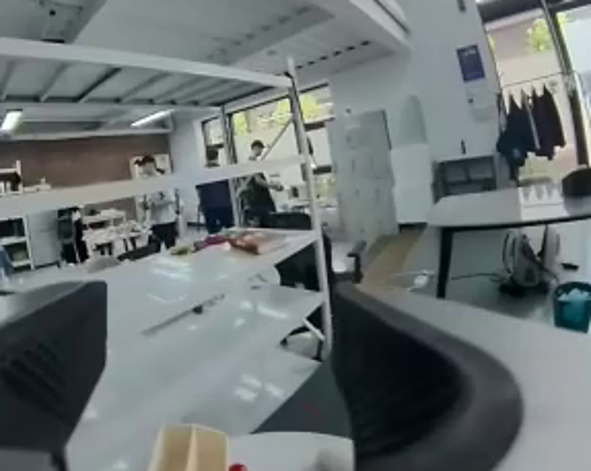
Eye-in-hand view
**What's the distance from my viewpoint to pixel (295, 293), in m?**
1.90 m

**Out of pixel (198, 315) and pixel (309, 107), which one is the farther away?**
pixel (309, 107)

**Give the 3D distance separating pixel (180, 282) and pixel (309, 107). Measure in m.**
4.68 m

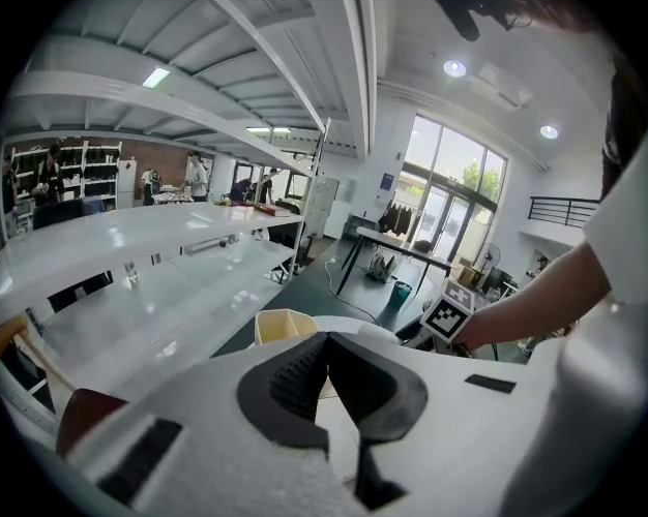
**What's the distance from my viewpoint to pixel (441, 219), in m?**
4.05 m

**Out of pixel (361, 163) and pixel (436, 307), which one is the farther away?**
pixel (361, 163)

**Give the 3D distance separating pixel (436, 307) and pixel (445, 225). Measure in m.**
5.37 m

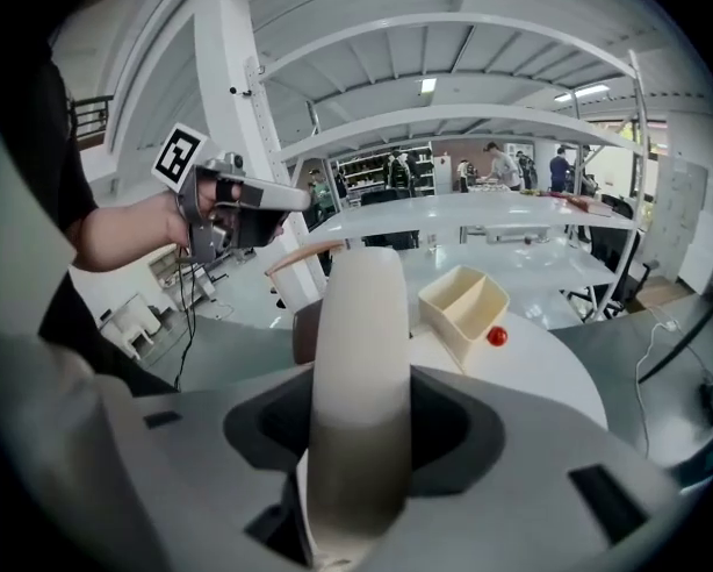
**What's the distance from my viewpoint to pixel (347, 224), in m?**
0.83 m

**Out of pixel (445, 284) and pixel (451, 133), which one is the farther away?**
pixel (451, 133)

**Give the 3D distance separating pixel (451, 133) and pixel (501, 364). Measure in m.**
1.26 m

